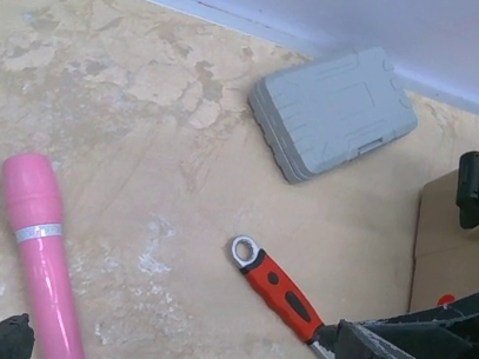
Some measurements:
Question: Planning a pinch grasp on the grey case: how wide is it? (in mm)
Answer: 117 millimetres

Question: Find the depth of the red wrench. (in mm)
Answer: 514 millimetres

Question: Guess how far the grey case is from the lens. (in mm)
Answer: 551 millimetres

